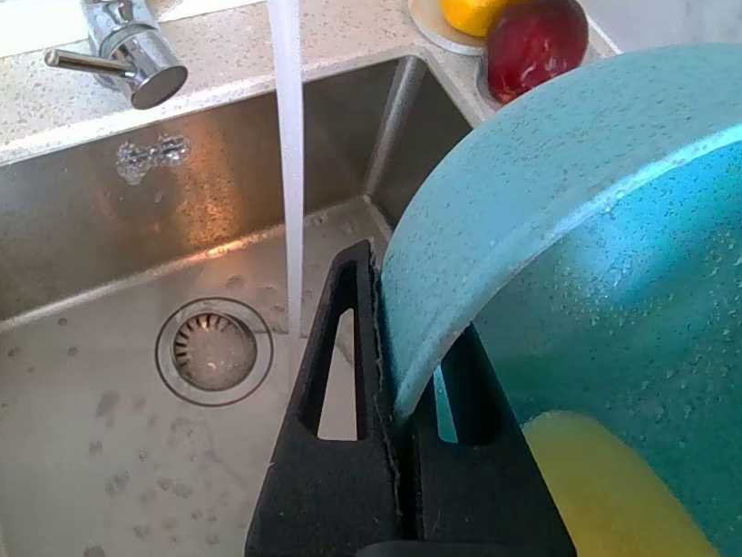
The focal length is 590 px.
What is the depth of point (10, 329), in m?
0.575
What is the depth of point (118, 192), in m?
0.505
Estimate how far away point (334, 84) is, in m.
0.520
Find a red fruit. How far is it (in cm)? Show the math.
Position in the image: (536, 37)
Opposite edges: (482, 64), (583, 12)
Span in pixels = √((583 − 482)² + (64 − 12)²) = 114 px
Actual span ≈ 8.8 cm
Distance = focal length × actual span / span in pixels = 590 × 8.8 / 114 = 45.5 cm
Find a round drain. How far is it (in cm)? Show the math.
Position in the image: (214, 343)
Opposite edges: (155, 351), (271, 351)
Span in pixels = 271 − 155 = 116 px
Actual span ≈ 11.6 cm
Distance = focal length × actual span / span in pixels = 590 × 11.6 / 116 = 59.0 cm
